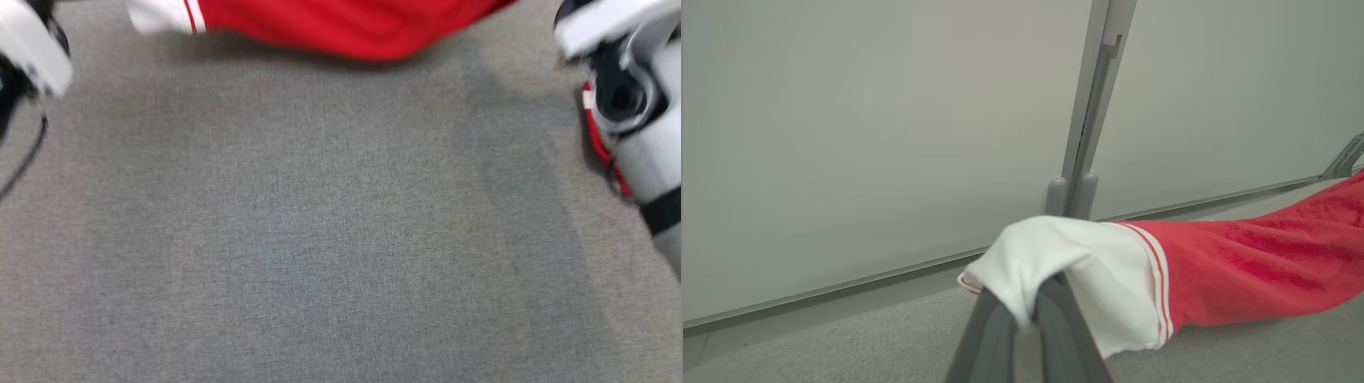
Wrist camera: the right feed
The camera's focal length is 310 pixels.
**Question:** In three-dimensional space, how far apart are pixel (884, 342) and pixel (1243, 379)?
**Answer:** 29.9 cm

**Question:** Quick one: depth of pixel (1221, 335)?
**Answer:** 25.7 cm

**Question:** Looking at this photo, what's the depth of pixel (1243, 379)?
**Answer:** 22.7 cm

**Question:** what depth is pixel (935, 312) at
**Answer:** 27.2 cm

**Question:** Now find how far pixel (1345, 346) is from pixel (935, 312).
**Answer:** 38.6 cm

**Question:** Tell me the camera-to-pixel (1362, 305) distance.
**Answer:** 29.2 cm

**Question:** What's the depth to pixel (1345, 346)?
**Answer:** 25.4 cm

